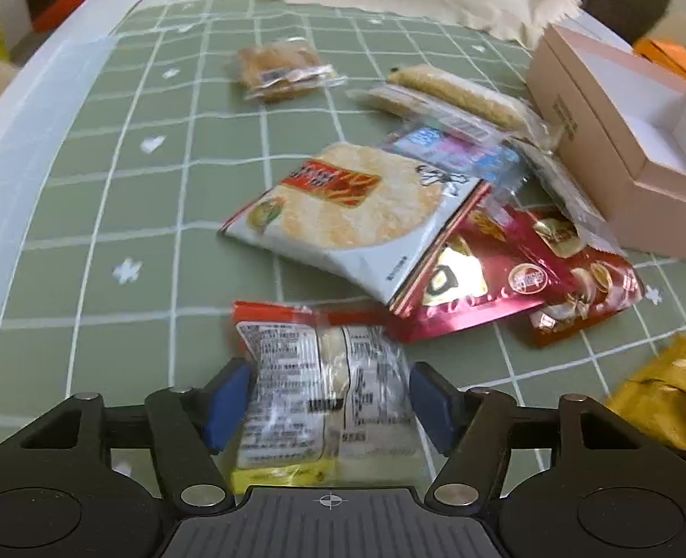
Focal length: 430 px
Question: How far back from the lens is pixel 77,87, in centimeters? Number only.
Answer: 27.9

Question: What's the spatial distance between pixel 301,418 and pixel 77,87, in centimeters? Number only.
Answer: 32.1

Question: Compare the depth of pixel 388,62 and pixel 290,183. Which is farther?
Answer: pixel 388,62

Question: Length of the straight line joining pixel 388,62 and pixel 290,183, in centimeters? Number only.
Answer: 19.4

Question: Checking: how far is pixel 437,254 from pixel 415,200, in centimeters? Number only.
Answer: 2.6

